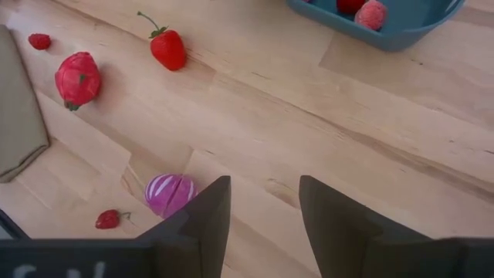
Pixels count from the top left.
Does the TCP fall short of the strawberry @ (167, 45) after 300 millimeters along its heading? (Y/N)
Answer:
N
how far is the bigger red fruit @ (78, 77) off the gripper centerline, left or right in millimetres?
Answer:
left: 218
How much should the claw move across and up or down to aim at the strawberry @ (167, 45) in millimetres?
Answer:
left: 98, up: 58
Shift the hand to face the striped purple ball: how much over and up or down in millimetres?
Answer:
left: 85, down: 78
